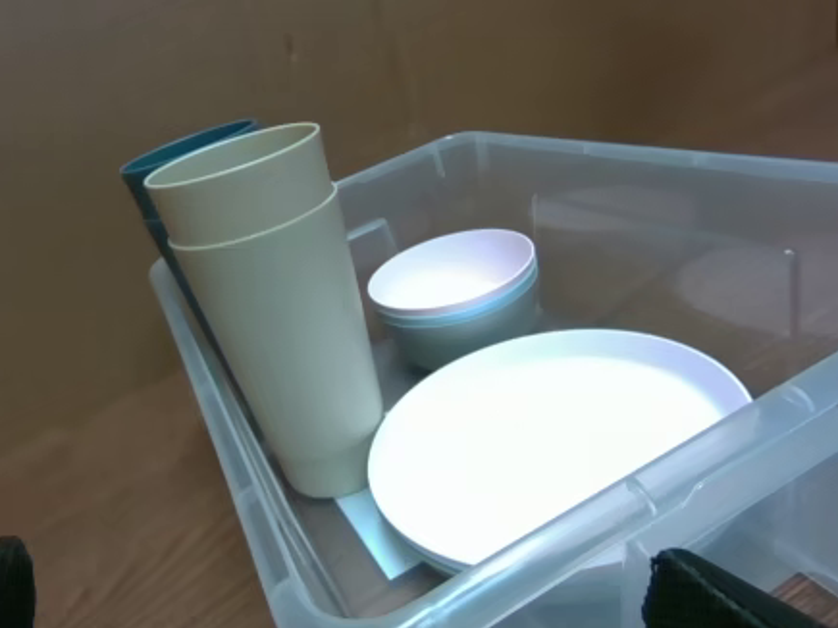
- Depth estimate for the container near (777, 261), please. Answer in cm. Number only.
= 29.5
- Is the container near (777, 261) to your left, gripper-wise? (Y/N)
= N
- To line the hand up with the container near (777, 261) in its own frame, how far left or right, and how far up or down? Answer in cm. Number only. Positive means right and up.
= [20.5, -2.0]
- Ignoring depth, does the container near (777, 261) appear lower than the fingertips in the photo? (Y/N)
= N
